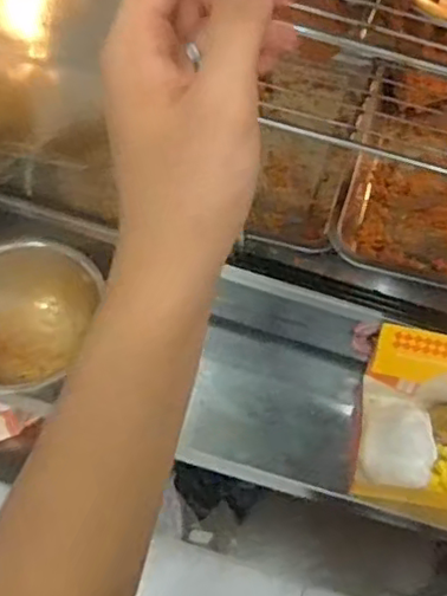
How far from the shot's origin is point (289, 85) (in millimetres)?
635

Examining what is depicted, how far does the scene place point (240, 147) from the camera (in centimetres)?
27.0

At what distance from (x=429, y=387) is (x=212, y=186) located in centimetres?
51.8

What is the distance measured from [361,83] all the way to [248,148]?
37.8 centimetres

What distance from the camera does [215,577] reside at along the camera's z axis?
1383 millimetres

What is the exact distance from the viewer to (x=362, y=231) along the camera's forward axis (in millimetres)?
730

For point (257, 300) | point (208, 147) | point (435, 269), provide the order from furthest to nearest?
point (257, 300), point (435, 269), point (208, 147)

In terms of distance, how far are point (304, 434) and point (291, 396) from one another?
0.141 ft

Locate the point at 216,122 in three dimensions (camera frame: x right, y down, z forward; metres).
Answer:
(-0.002, -0.064, 0.263)

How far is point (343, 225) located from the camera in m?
0.731

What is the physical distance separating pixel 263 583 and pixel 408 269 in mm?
897

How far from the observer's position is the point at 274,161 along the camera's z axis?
80.0 cm

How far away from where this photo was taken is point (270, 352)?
80.6cm

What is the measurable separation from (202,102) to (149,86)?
0.091 feet

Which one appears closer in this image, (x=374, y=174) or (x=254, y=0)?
(x=254, y=0)

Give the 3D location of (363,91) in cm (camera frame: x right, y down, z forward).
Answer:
(12.0, -17.6, 60.4)

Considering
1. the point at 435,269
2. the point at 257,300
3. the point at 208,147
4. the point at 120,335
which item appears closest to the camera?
the point at 208,147

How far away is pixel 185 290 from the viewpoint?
0.289 m

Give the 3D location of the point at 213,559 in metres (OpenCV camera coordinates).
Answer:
(-0.015, 0.483, 1.387)

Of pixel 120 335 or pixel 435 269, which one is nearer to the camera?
pixel 120 335

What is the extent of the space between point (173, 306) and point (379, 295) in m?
0.449

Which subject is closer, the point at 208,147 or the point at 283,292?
the point at 208,147

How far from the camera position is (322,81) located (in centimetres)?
62.7
